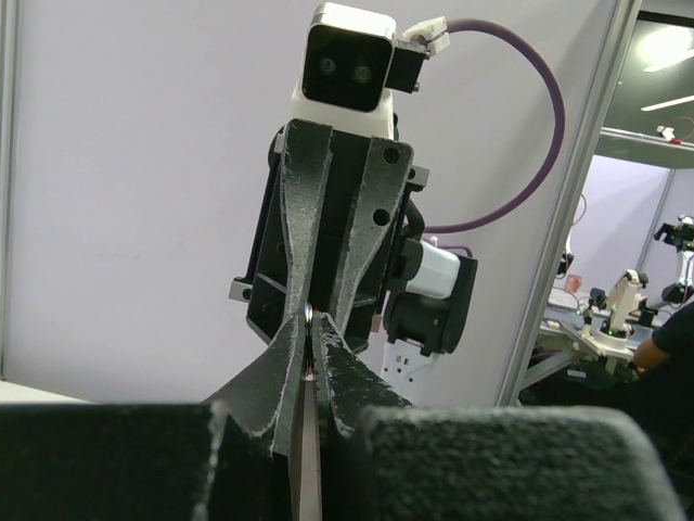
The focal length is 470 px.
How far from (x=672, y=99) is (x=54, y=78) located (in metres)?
3.220

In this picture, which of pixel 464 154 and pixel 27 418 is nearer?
pixel 27 418

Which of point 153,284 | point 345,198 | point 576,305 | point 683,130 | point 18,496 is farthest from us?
point 683,130

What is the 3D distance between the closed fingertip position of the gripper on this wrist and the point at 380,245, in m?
0.103

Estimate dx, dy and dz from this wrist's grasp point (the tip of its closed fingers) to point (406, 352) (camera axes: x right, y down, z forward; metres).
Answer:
(0.086, 0.097, 0.458)

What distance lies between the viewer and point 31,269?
2.957 feet

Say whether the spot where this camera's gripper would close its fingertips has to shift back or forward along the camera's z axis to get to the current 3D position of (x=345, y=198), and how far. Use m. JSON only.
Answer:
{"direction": "forward", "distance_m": 0.097}

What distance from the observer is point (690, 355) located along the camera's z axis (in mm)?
1589

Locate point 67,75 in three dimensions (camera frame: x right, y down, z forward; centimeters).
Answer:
(-51.0, -33.8, 82.5)

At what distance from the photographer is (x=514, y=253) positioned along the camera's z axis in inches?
32.80

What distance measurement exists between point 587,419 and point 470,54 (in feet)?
2.759

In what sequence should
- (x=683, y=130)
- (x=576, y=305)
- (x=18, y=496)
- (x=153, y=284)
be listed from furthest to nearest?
(x=683, y=130)
(x=576, y=305)
(x=153, y=284)
(x=18, y=496)

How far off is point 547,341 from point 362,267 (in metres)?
2.244

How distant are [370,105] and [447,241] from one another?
60.1 centimetres

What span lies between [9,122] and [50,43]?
168mm

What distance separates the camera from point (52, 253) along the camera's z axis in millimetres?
892

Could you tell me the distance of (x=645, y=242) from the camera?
10.724 feet

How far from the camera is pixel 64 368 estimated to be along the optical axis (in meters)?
0.937

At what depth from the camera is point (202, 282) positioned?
34.86 inches

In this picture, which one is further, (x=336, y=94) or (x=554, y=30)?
(x=554, y=30)

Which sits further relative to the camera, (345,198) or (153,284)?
(153,284)

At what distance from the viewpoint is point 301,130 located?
0.234m

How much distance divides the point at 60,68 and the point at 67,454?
1008 mm

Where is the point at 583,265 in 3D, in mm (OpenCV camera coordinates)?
(1621, 34, 3317)

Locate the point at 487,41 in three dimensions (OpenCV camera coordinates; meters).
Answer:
(0.226, -0.353, 0.774)

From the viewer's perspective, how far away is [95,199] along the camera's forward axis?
0.866 metres

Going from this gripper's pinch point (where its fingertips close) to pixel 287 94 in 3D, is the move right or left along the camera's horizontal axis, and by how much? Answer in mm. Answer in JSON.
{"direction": "left", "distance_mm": 92}
